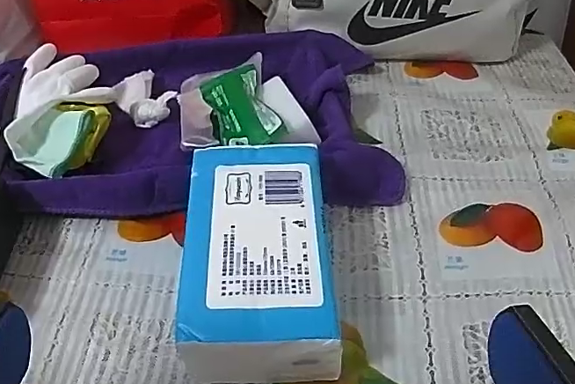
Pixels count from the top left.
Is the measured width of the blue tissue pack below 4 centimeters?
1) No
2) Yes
1
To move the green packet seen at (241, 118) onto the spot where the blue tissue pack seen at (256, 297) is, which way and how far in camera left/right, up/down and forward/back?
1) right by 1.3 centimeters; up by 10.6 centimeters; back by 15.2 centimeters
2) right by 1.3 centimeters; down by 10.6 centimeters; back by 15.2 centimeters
2
